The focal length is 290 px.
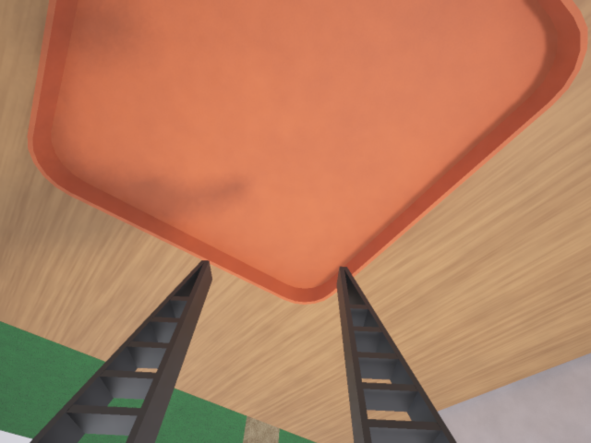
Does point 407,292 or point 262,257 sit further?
point 407,292

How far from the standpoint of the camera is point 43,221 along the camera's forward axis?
0.293 meters

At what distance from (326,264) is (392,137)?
143 millimetres

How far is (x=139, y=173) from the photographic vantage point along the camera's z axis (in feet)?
0.840

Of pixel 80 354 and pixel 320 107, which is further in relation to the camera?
pixel 80 354

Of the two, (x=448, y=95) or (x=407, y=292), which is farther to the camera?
(x=407, y=292)

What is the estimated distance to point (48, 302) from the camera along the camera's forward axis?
36.5 cm

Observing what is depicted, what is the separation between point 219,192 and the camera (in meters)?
0.264

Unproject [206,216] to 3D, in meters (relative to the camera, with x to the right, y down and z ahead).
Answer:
(-0.085, -0.005, 0.280)

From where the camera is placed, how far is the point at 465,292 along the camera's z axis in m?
0.330

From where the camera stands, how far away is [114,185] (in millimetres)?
264

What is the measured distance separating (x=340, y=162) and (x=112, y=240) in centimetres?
24.5

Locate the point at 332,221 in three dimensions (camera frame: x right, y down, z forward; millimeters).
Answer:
(35, 0, 278)

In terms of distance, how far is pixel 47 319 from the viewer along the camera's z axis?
1.265 ft

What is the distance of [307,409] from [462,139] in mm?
487

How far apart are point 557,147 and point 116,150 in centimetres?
35.9

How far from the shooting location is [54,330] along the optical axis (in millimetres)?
399
